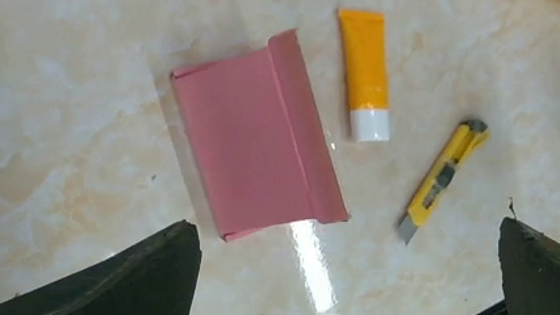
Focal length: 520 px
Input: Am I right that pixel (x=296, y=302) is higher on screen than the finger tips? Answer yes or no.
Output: No.
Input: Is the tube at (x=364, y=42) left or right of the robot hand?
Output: Right.
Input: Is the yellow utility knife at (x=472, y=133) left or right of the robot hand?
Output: Right.
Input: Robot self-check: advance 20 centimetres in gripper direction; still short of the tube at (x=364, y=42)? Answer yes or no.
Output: Yes.
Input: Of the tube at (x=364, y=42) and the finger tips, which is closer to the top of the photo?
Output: The tube at (x=364, y=42).
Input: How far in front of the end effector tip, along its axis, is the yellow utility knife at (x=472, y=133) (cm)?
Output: 27.2 centimetres.
